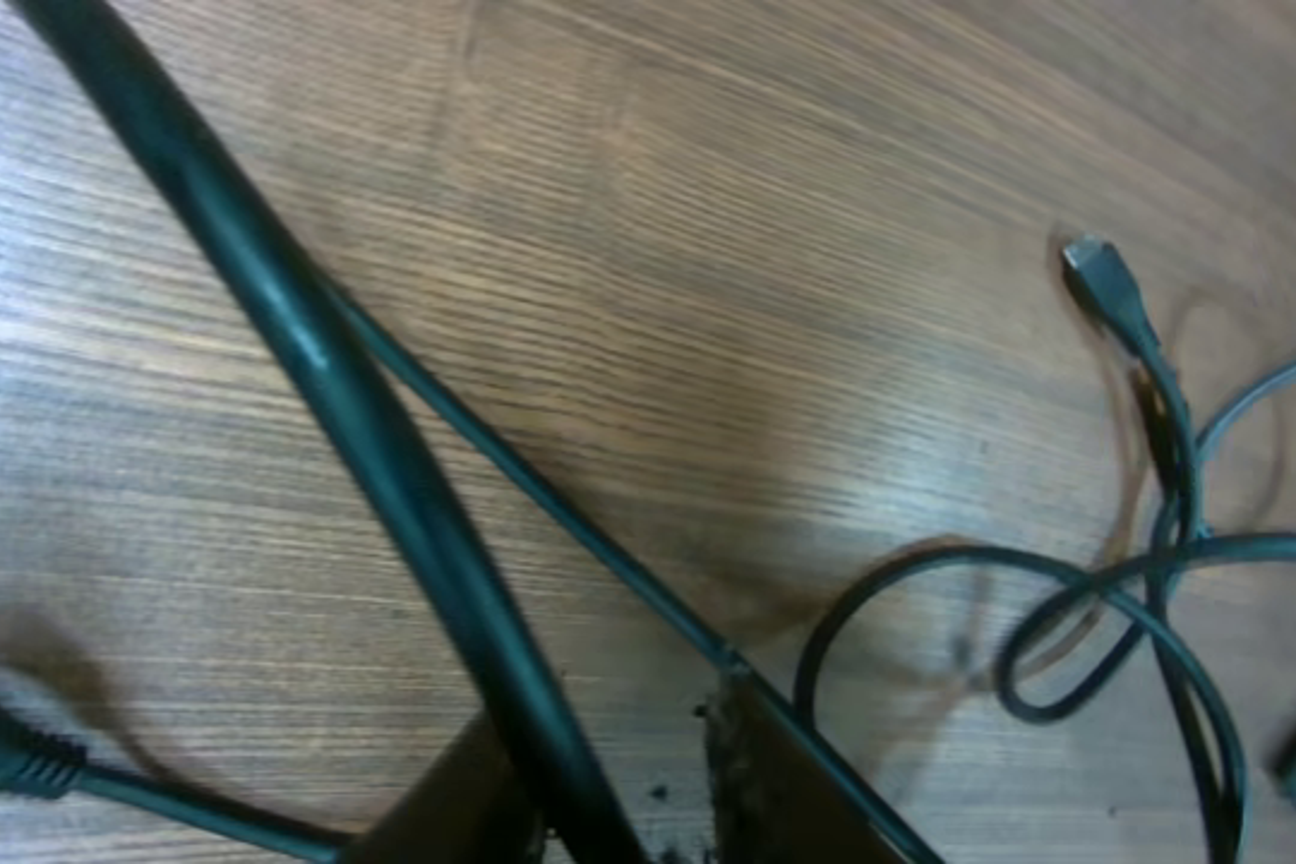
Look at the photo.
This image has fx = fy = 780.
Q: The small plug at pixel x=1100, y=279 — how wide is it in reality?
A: 0.021m.
